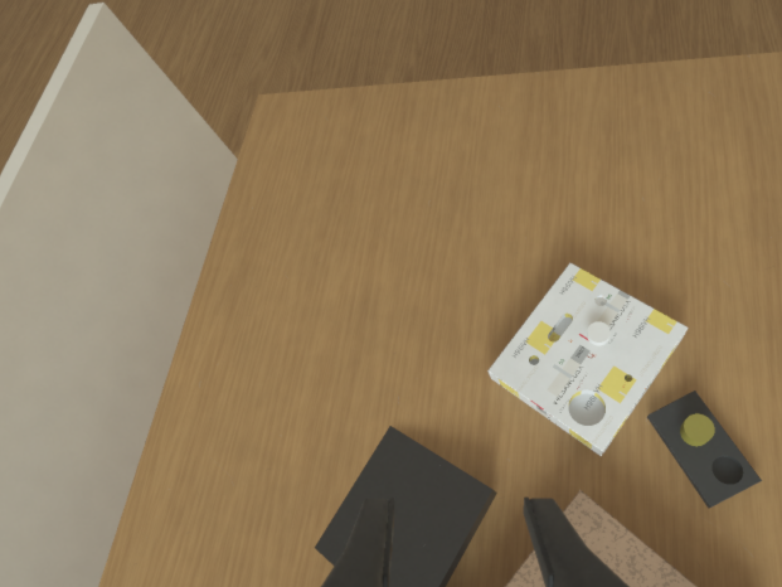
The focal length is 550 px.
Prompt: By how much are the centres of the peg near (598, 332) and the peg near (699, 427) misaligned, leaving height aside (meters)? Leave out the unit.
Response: 0.096

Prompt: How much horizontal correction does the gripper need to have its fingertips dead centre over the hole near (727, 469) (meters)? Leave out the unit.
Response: 0.145

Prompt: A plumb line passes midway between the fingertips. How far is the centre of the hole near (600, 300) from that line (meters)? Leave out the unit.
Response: 0.187

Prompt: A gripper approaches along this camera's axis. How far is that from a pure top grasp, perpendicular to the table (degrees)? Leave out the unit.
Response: 31

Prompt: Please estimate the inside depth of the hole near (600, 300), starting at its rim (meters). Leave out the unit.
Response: 0.003

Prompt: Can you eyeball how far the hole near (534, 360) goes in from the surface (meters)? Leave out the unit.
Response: 0.008

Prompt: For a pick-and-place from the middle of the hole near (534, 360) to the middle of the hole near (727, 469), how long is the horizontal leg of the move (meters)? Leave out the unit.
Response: 0.153

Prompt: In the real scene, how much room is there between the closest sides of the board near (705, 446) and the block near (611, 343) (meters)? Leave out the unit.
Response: 0.011

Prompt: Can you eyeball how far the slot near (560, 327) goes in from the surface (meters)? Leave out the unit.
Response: 0.008

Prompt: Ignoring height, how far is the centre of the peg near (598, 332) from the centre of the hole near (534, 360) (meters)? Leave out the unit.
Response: 0.054

